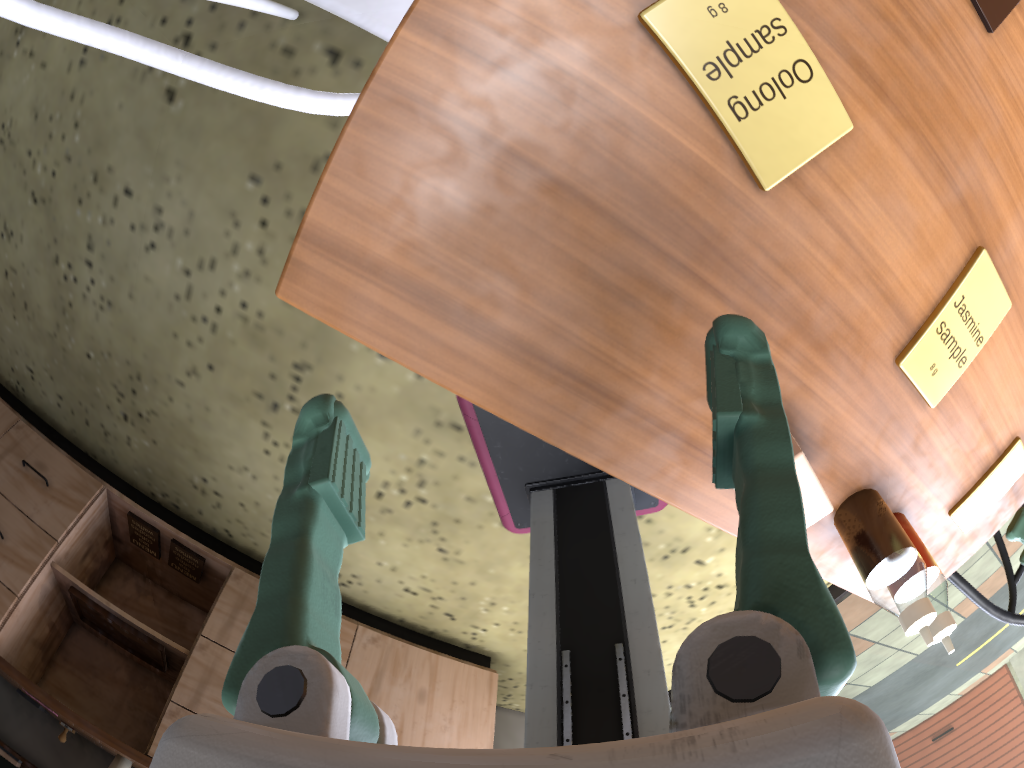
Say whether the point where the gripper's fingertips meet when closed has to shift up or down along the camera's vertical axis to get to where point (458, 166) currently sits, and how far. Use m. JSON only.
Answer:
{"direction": "up", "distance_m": 0.111}

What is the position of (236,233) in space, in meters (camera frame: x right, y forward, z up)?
(-0.649, 0.979, 0.354)

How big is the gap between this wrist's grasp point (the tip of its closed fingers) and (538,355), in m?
0.139

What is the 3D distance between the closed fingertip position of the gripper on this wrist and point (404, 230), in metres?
0.146

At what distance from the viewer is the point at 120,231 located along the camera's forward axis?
0.966 meters

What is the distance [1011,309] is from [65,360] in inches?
85.37

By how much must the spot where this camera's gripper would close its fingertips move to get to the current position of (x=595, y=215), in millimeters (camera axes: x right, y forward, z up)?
(38, 96, 88)

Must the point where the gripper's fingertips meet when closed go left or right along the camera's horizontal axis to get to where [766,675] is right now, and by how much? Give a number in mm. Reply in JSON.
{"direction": "right", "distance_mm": 26}

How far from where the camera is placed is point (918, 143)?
0.188 m

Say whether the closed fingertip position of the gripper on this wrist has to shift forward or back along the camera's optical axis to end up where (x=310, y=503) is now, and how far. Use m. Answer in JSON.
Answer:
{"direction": "back", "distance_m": 0.034}

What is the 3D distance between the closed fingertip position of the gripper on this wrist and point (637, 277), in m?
0.141

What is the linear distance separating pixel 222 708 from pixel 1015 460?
1.820 m

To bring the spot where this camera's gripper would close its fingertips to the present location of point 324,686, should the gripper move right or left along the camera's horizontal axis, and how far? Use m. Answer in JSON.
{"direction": "left", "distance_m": 0.031}

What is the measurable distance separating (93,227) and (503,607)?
1.826 m

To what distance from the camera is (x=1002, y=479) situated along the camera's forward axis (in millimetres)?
306

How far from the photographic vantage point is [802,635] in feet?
0.164

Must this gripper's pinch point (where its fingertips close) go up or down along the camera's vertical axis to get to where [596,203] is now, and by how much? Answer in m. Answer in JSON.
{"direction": "up", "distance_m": 0.094}

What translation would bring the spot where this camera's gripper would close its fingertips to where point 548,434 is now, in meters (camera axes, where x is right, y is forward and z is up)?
(0.019, 0.165, -0.028)

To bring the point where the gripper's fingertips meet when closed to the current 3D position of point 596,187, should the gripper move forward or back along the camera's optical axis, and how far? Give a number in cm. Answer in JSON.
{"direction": "forward", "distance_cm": 8.9}

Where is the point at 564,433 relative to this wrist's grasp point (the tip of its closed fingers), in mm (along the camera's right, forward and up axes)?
(29, 164, -27)
